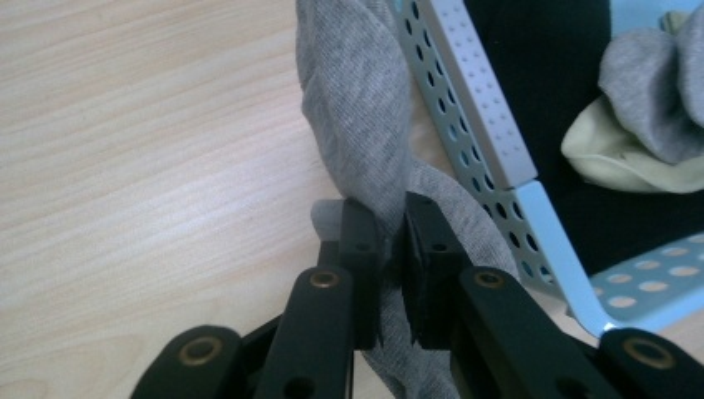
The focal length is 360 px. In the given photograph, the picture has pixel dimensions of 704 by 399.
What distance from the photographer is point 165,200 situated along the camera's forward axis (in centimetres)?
19.1

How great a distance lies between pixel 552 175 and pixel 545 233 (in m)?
0.10

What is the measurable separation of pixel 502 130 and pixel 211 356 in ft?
0.37

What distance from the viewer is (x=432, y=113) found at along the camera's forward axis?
203mm

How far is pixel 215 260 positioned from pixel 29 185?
10.2cm

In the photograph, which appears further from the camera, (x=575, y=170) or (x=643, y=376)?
(x=575, y=170)

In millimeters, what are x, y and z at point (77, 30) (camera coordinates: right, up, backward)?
(-147, 91, -192)

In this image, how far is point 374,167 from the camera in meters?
0.09

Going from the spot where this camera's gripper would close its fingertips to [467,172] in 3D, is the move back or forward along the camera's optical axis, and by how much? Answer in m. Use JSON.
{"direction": "forward", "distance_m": 0.075}

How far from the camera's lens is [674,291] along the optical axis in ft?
0.44

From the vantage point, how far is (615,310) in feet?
0.45

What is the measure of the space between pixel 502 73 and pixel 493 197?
74 millimetres

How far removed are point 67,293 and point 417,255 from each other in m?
0.19

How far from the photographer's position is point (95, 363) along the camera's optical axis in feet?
0.60

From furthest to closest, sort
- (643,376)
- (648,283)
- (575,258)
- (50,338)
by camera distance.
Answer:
(50,338) → (648,283) → (575,258) → (643,376)

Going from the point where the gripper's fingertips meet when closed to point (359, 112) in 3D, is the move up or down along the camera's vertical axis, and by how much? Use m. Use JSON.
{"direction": "up", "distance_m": 0.030}

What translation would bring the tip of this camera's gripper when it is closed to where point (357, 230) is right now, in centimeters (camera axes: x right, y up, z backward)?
(-0.8, 0.0, 2.5)

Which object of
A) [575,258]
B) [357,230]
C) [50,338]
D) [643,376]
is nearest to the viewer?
[643,376]

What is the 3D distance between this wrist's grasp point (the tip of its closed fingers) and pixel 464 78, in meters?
0.06

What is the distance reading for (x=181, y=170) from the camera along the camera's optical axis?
0.634 ft

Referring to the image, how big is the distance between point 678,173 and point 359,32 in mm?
206

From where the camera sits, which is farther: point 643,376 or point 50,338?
point 50,338

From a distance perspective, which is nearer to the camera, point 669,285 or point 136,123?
point 669,285

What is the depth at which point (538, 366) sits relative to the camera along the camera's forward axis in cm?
5.0

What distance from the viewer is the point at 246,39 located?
0.20 metres

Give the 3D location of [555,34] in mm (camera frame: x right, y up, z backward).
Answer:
(114, 93, -200)

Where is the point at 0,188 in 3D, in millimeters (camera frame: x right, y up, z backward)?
(-180, 6, -183)
